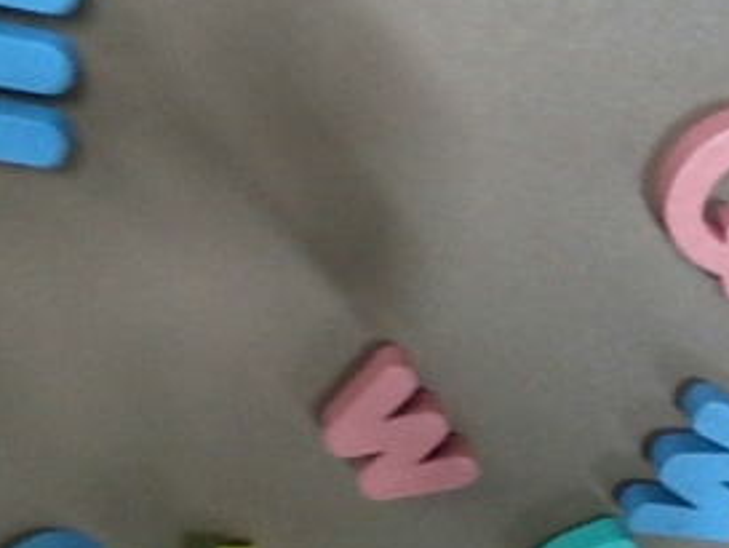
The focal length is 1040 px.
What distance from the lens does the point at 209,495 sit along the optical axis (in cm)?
22.9

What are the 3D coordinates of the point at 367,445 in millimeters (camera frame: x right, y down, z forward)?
(1, 36, 217)

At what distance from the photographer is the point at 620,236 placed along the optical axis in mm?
205

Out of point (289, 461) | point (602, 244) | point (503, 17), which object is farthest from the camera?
point (289, 461)

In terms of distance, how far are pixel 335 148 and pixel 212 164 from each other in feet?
0.07

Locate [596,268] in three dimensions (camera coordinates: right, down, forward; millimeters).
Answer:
(47, -1, 208)

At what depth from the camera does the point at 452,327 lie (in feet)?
0.70

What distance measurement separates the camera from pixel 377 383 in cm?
20.9

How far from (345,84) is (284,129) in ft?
0.05

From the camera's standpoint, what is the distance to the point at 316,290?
0.678 feet

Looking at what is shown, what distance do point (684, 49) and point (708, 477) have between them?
0.320ft

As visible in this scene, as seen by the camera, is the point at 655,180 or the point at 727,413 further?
the point at 727,413

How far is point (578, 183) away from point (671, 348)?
46mm

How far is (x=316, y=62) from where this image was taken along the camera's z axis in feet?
0.60

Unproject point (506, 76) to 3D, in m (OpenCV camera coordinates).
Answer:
(0.026, -0.036, 0.188)

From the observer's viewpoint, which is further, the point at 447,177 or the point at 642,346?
the point at 642,346

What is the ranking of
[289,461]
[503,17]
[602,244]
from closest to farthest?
[503,17], [602,244], [289,461]

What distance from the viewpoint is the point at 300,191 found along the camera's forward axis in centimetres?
19.6

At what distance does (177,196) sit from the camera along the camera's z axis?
0.640ft

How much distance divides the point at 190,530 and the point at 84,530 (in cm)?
2.3

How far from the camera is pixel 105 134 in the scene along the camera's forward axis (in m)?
0.19

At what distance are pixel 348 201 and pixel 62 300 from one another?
0.193 feet
